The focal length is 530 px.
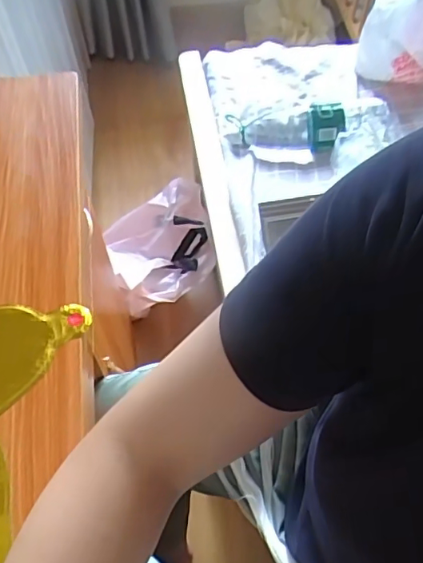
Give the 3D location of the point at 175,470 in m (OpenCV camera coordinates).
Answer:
(-0.024, 0.129, 0.352)

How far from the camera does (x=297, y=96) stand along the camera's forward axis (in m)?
1.212

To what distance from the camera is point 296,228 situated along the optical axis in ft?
1.015

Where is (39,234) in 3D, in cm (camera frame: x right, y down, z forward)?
(-18.4, -4.8, 59.4)

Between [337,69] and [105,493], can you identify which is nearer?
[105,493]

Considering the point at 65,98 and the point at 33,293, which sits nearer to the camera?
the point at 33,293

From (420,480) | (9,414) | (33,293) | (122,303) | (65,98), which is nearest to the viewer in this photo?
(420,480)

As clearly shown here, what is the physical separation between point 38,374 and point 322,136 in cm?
80.5

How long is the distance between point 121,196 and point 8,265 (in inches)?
47.43

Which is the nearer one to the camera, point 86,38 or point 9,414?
point 9,414

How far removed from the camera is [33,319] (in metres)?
0.522

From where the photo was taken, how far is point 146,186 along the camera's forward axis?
176.8 cm

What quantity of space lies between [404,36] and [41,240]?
34.85 inches

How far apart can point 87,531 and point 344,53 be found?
1228 millimetres

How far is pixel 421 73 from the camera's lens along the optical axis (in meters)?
1.189

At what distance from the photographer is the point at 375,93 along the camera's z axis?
1.195 m

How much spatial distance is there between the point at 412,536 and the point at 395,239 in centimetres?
16.6

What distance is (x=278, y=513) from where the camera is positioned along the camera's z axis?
61.7cm

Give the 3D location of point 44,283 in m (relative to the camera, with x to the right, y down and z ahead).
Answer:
(-0.174, 0.004, 0.571)

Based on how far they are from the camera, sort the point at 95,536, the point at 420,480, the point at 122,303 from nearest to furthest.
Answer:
the point at 420,480
the point at 95,536
the point at 122,303

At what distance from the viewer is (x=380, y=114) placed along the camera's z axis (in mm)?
1101

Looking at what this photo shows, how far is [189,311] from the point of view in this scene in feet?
4.311

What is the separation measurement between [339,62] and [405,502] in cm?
118.1
